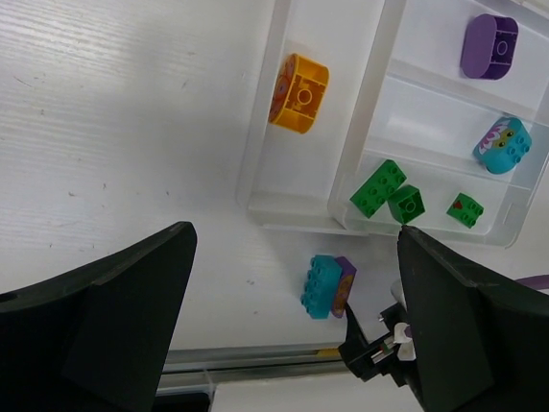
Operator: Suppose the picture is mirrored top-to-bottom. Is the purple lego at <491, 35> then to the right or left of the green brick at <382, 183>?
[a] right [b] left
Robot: a
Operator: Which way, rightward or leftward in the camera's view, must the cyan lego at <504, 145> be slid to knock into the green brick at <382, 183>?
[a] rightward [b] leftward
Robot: b
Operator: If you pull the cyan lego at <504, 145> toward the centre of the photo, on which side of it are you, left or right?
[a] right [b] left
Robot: b
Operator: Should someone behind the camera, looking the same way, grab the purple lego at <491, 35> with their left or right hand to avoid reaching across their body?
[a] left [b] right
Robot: b
